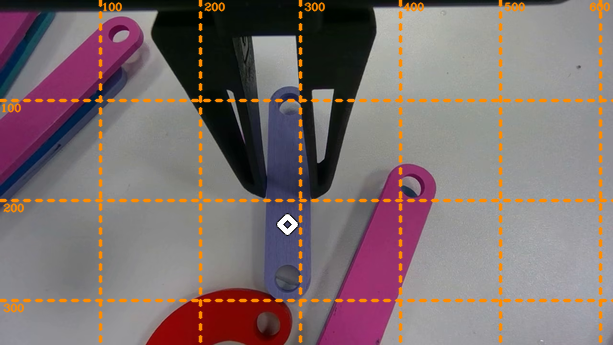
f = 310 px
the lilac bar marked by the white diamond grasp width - 0.7 inches.
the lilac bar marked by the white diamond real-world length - 3.3 inches.
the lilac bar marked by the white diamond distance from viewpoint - 4.8 inches.
